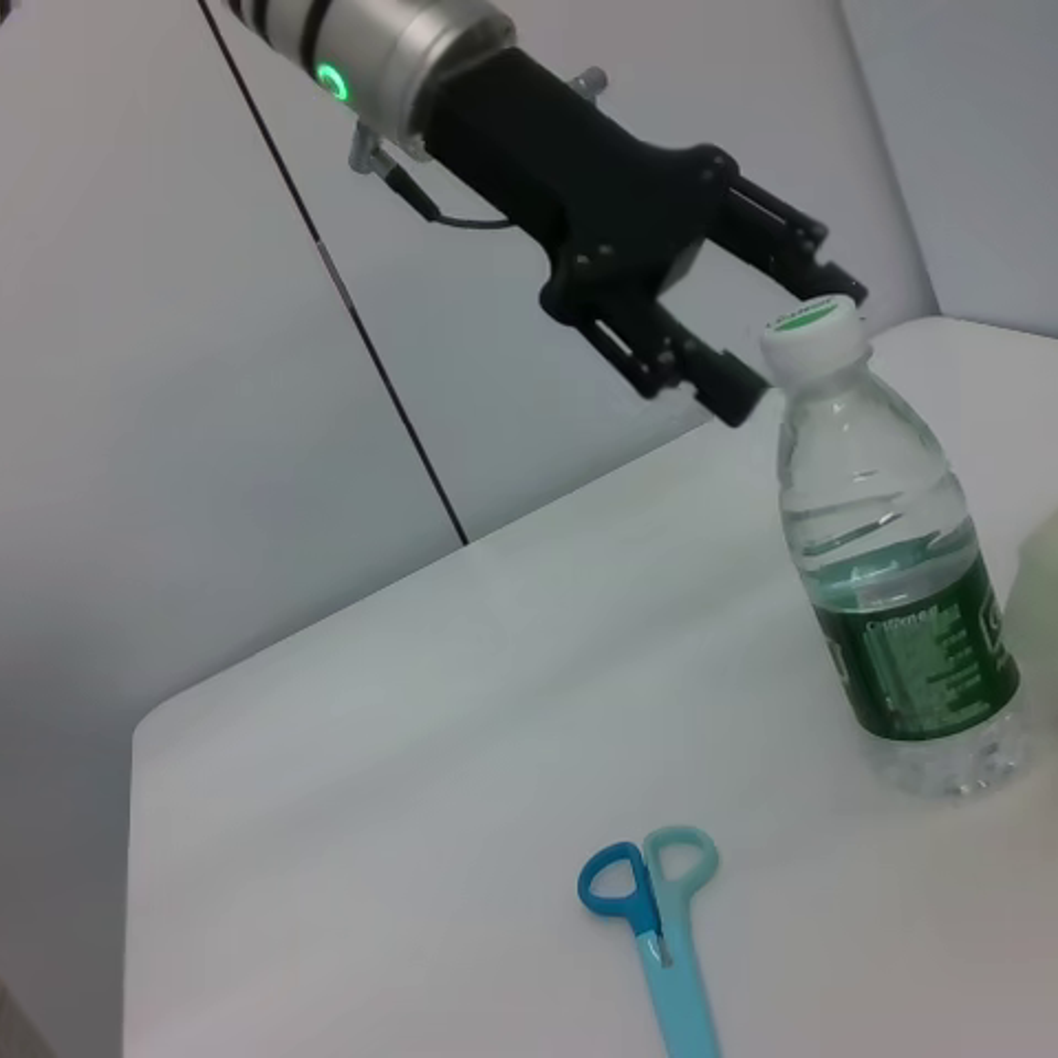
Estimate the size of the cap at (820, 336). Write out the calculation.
Actual size ≈ 3.1 cm
Edges: (766, 357), (861, 322)
Size in pixels = √((861 − 766)² + (357 − 322)²) = 101 px
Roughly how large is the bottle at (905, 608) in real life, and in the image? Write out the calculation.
Actual size ≈ 17.8 cm
Edges: (805, 307), (967, 794)
Size in pixels = √((967 − 805)² + (794 − 307)²) = 513 px
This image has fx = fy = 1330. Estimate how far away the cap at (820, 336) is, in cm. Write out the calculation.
Distance = focal length × actual size / size in pixels = 1330 × 3.1 / 101 = 40.8 cm
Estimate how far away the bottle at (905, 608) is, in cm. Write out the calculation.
Distance = focal length × actual size / size in pixels = 1330 × 17.8 / 513 = 46.1 cm
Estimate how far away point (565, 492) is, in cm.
90.0
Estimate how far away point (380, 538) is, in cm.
87.2
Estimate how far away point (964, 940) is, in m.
0.409
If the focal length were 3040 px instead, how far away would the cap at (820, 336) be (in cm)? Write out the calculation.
Distance = focal length × actual size / size in pixels = 3040 × 3.1 / 101 = 93.3 cm
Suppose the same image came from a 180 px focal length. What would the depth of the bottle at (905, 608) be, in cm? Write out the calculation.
Distance = focal length × actual size / size in pixels = 180 × 17.8 / 513 = 6.2 cm
